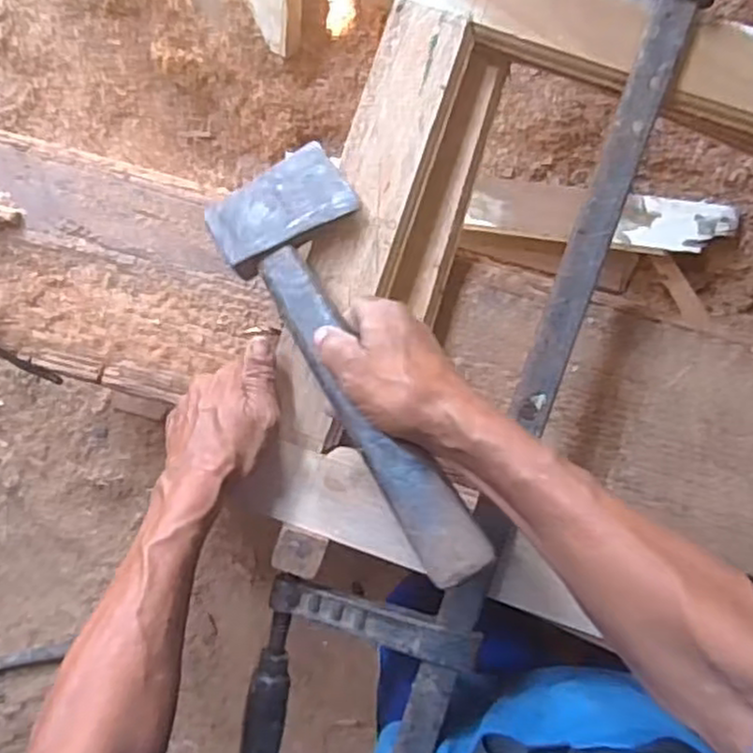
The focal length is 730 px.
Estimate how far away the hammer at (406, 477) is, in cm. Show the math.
Edge pixels: (248, 181), (491, 562)
Real size parallel to the image plane: about 32.0 cm
Size in pixels = sqrt((491 - 248)^2 + (562 - 181)^2) = 452 px
Depth = focal length * real size / size in pixels = 730 * 32.0 / 452 = 51.7 cm
